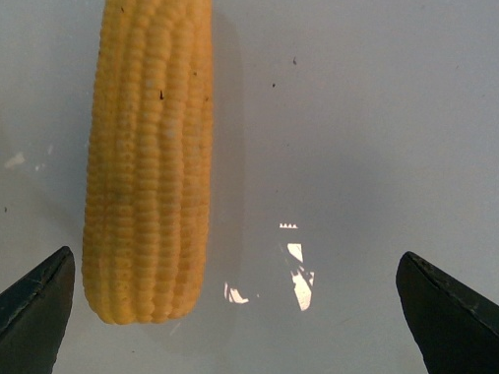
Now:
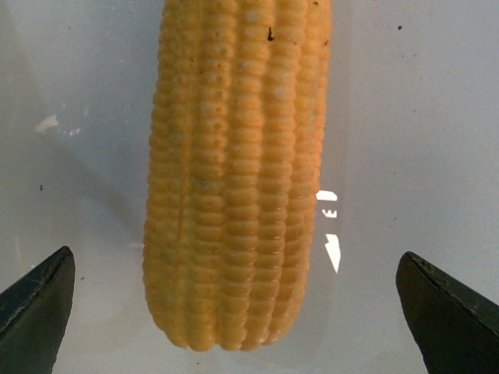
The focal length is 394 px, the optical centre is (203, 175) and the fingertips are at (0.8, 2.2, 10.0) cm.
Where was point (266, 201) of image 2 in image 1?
[163, 208]
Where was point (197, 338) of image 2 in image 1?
[118, 312]
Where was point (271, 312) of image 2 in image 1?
[171, 290]
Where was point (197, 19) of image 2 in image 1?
[114, 84]
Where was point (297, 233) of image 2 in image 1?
[189, 232]
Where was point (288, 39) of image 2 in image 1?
[174, 98]
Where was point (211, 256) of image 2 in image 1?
[126, 249]
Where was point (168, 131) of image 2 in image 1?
[97, 161]
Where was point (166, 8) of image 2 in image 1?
[96, 76]
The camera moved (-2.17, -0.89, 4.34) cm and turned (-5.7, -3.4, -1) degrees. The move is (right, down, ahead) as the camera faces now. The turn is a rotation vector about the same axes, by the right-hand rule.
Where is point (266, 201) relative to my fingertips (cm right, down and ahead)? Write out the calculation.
Match in image 1: (163, 208)
Lens distortion: small
Without the rotation = (163, 208) rotated by (5.7, 3.4, 1) degrees = (186, 168)
Shift in x = 186 − 266 = -80 px
Pixels from centre = 186 − 203 = -17 px
Depth = (focal length × move right − pixels from centre × move ahead) ÷ shift = (394 × (-2.17) − (-17) × 4.34) ÷ (-80) = (-854.98 − (-73.78)) ÷ (-80) = -781.2 ÷ (-80) = 9.8 cm
Right of the camera = (x − centre x) × depth ÷ focal length = (266 − 203) × 9.8 ÷ 394 = 1.6 cm
Down from the camera = (y − centre y) × depth ÷ focal length = (201 − 175) × 9.8 ÷ 394 = 0.6 cm
From the fingertips = (right, down, depth) − fingertips = (1.6, 0.6, 9.8) − (0.8, 2.2, 10.0) = (0.8, -1.6, -0.2) cm
Would closing now pinch that exact spot? maybe
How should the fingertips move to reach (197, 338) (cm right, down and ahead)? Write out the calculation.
Match in image 1: (118, 312)
Lens distortion: small
Without the rotation = (118, 312) rotated by (5.7, 3.4, 1) degrees = (142, 267)
Shift in y = 267 − 338 = -71 px
Pixels from centre = 267 − 175 = 92 px
Depth = (focal length × move down − pixels from centre × move ahead) ÷ shift = (394 × (-0.89) − 92 × 4.34) ÷ (-71) = (-350.66 − 399.28) ÷ (-71) = -749.94 ÷ (-71) = 10.6 cm
Right of the camera = (x − centre x) × depth ÷ focal length = (197 − 203) × 10.6 ÷ 394 = -0.2 cm
Down from the camera = (y − centre y) × depth ÷ focal length = (338 − 175) × 10.6 ÷ 394 = 4.4 cm
From the fingertips = (right, down, depth) − fingertips = (-0.2, 4.4, 10.6) − (0.8, 2.2, 10.0) = (-1.0, 2.2, 0.6) cm
Would closing now pinch that exact spot? no
